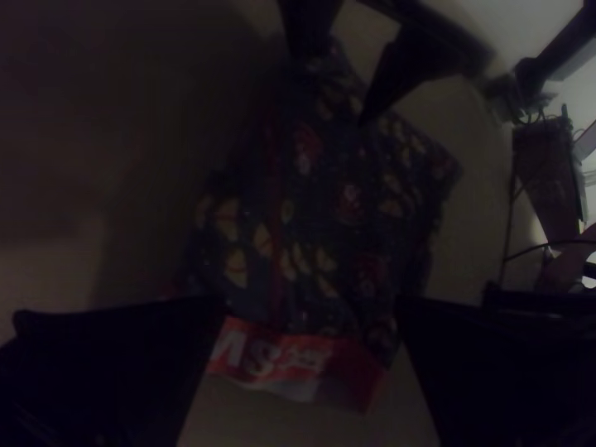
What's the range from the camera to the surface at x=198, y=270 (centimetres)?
13.7
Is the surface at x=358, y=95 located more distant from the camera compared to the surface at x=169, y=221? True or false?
true
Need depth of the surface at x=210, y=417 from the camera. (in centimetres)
16.9
